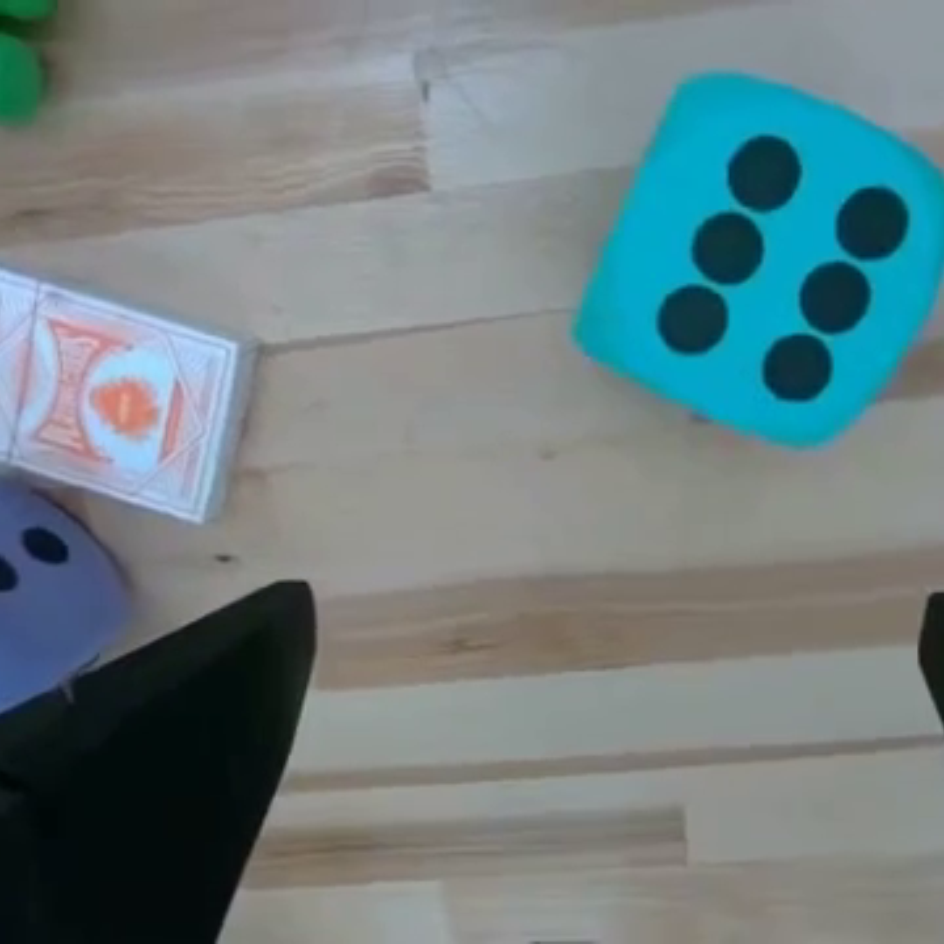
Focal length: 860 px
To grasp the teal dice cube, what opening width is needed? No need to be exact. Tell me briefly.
In reality, the teal dice cube is 8 centimeters wide.
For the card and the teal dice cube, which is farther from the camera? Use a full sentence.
Of the card and the teal dice cube, the more remote from the camera is the card.
